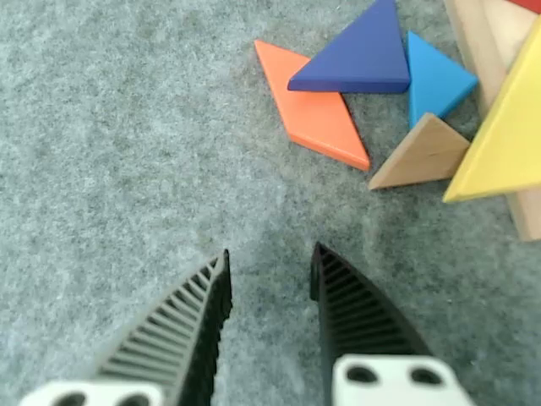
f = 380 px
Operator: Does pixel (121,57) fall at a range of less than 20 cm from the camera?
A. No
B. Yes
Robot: B. Yes
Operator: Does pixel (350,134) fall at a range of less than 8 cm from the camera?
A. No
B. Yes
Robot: A. No
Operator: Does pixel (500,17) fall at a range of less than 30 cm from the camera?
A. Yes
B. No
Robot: A. Yes
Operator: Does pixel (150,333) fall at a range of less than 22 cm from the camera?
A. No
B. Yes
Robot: B. Yes
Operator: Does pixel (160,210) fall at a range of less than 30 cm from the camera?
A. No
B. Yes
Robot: B. Yes
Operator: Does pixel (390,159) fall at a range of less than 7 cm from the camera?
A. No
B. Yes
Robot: A. No
